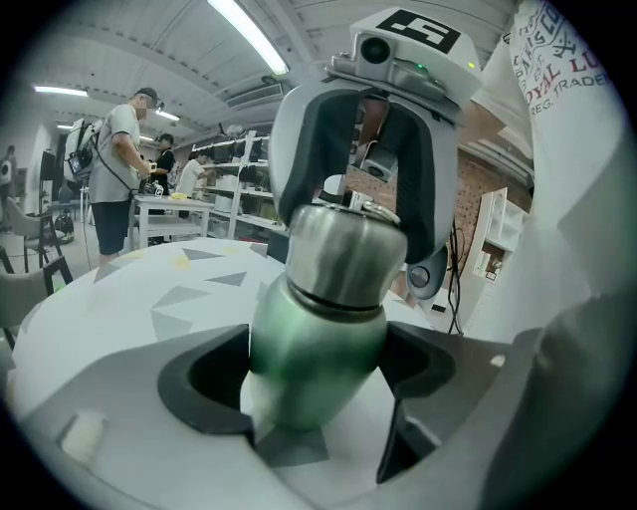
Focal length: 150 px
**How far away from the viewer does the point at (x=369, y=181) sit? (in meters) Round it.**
It's about 2.10 m away.

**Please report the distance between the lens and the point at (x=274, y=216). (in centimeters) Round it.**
228 cm or so.

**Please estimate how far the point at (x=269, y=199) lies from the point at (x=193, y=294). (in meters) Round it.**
Around 2.39 m.

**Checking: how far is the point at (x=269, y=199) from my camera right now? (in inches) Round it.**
The camera is 91 in from the point at (x=269, y=199).

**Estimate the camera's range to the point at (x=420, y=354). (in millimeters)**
It's roughly 91 mm from the lens.

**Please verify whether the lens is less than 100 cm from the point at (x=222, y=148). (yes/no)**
no

